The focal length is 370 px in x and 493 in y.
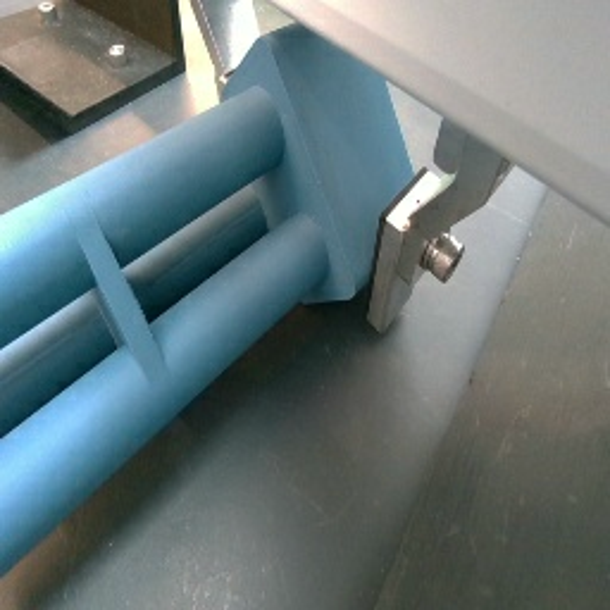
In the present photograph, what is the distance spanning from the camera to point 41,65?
0.213m

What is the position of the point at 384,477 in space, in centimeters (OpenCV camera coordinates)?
(2.5, 3.8, 10.9)

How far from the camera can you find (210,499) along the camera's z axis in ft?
0.338

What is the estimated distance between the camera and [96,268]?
0.297 feet

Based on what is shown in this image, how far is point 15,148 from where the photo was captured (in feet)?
0.598

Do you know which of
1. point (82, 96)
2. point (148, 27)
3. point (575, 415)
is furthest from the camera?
point (148, 27)

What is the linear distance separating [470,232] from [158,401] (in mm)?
142

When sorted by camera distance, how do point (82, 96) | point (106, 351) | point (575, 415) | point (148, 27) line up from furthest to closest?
point (148, 27) → point (82, 96) → point (106, 351) → point (575, 415)

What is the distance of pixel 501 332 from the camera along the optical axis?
0.405 feet

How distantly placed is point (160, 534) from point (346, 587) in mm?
50

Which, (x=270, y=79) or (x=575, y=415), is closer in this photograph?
(x=575, y=415)

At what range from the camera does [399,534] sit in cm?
10.1

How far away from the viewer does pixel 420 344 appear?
0.441ft

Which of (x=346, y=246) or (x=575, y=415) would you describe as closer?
(x=575, y=415)

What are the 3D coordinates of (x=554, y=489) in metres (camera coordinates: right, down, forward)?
(0.053, 0.029, 0.077)

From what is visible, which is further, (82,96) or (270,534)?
(82,96)

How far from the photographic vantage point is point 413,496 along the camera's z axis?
10.6 cm

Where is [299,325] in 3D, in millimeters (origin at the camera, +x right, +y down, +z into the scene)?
(0, 6, 136)

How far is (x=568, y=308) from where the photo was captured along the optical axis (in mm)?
111

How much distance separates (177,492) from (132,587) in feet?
0.064

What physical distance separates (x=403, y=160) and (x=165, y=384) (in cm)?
11.1

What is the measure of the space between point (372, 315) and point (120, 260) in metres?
0.080
